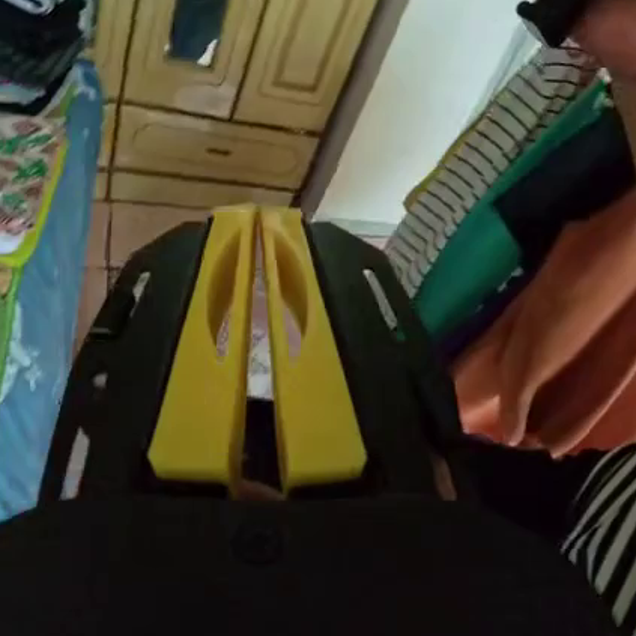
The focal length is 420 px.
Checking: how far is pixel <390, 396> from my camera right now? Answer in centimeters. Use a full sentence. The range from the camera to pixel <390, 396> is 7.9 centimeters.
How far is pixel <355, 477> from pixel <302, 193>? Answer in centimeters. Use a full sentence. The segment joining pixel <355, 477> and pixel <302, 193> has a length of 207.9 centimeters.
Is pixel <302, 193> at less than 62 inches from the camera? no
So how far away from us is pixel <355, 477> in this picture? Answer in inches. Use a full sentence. From the lens, pixel <355, 477> is about 2.8 inches away.
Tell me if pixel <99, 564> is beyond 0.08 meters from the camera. no
